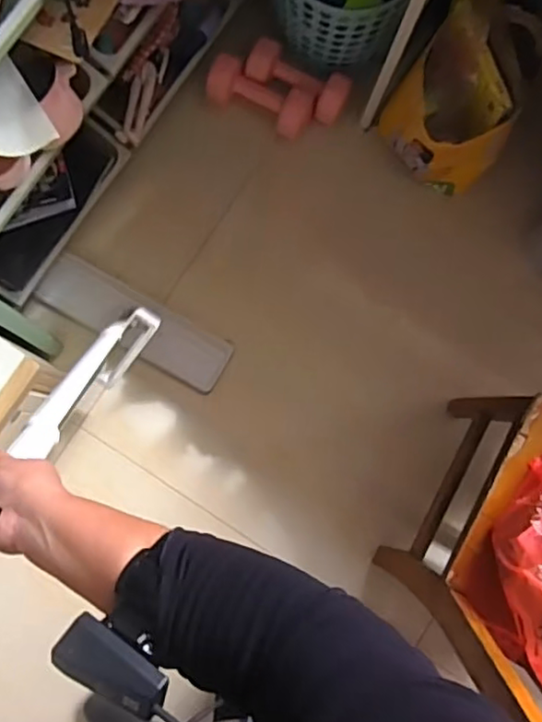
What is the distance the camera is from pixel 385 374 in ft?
4.420

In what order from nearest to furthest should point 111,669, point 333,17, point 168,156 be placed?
point 111,669 → point 333,17 → point 168,156

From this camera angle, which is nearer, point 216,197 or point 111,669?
point 111,669

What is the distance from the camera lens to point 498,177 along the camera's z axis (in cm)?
131.1

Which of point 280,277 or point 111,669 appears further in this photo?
point 280,277

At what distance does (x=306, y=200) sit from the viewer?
1.359m

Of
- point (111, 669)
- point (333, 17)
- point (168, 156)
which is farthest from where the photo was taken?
point (168, 156)

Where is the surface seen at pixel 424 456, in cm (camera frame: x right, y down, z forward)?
(31.8, 19.9, 129.3)

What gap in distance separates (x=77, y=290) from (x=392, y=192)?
26.78 inches

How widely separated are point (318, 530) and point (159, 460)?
353mm

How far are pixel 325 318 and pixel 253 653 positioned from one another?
42.41 inches

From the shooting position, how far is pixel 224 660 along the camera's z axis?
34.4 centimetres

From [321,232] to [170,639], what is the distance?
3.664 ft

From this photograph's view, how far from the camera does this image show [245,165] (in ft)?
4.345

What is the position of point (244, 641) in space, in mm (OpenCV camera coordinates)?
(-15, 159, 341)

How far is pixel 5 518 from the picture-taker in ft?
1.419

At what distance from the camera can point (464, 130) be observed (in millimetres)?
1204

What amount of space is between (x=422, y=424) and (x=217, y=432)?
0.429 meters

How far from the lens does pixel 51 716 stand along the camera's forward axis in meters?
1.159

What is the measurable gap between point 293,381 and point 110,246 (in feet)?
1.521

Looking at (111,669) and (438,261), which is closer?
(111,669)

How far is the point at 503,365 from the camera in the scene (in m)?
1.341

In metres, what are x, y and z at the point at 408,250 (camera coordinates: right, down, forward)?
(0.293, -0.232, 1.366)
